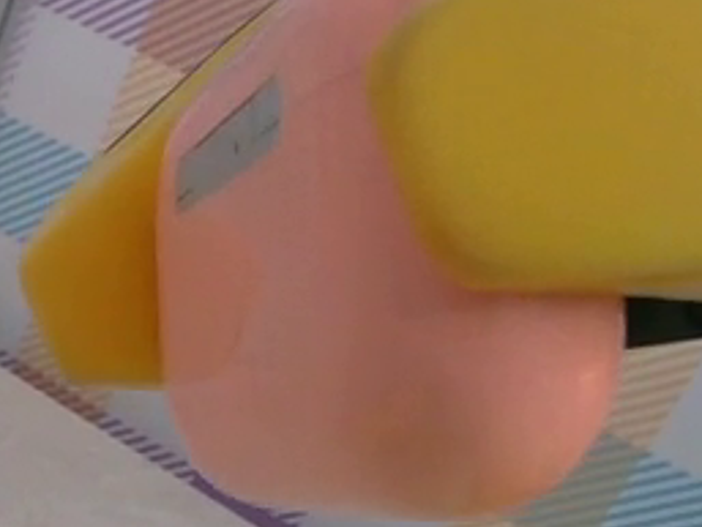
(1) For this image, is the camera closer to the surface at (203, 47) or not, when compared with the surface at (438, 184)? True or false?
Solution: false
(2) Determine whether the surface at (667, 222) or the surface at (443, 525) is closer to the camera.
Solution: surface at (667, 222)
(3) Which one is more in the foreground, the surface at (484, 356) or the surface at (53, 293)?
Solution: surface at (484, 356)
